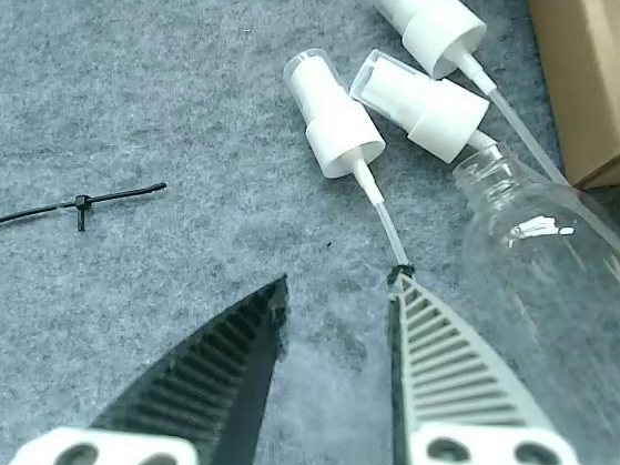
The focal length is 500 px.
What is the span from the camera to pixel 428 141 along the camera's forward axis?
0.161 metres

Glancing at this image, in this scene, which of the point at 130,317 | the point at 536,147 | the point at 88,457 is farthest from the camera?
the point at 130,317

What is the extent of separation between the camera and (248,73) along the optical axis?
0.631 ft

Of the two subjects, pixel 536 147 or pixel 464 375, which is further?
pixel 536 147

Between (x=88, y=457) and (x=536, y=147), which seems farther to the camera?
(x=536, y=147)

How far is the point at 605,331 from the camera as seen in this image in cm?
14.7

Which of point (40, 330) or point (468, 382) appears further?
point (40, 330)

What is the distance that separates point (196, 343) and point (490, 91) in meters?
0.120

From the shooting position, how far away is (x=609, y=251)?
14.3 cm

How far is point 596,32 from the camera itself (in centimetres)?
13.1

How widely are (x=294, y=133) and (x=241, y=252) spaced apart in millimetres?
48

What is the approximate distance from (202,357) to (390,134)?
0.110 m

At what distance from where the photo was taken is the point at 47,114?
8.10 inches

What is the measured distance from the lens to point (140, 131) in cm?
19.7

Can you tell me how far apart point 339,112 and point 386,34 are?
0.043 meters

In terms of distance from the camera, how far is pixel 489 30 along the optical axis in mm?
178

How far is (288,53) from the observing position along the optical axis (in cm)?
19.1

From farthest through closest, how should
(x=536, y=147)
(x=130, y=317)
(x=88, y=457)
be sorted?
(x=130, y=317) > (x=536, y=147) > (x=88, y=457)

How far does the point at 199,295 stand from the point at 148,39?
0.107 meters

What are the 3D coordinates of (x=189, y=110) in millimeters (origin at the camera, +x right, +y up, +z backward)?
(-47, 48, -195)

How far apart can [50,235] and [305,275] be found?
0.343 ft

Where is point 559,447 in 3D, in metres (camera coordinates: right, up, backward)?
(0.037, -0.032, -0.076)

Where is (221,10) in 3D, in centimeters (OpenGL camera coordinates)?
(-3.5, 8.9, -19.8)
